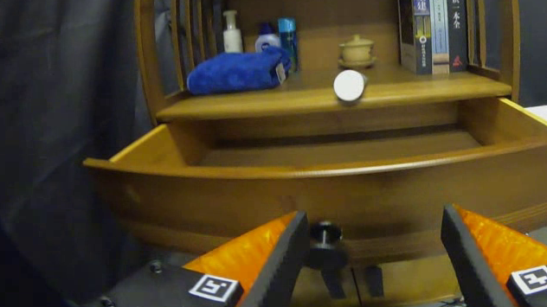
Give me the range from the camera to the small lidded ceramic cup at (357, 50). Estimated at 598 mm.
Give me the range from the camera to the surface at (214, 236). Estimated at 271 mm.
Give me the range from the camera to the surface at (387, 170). Estimated at 184 mm.
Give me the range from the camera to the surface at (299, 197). Estimated at 214 mm.
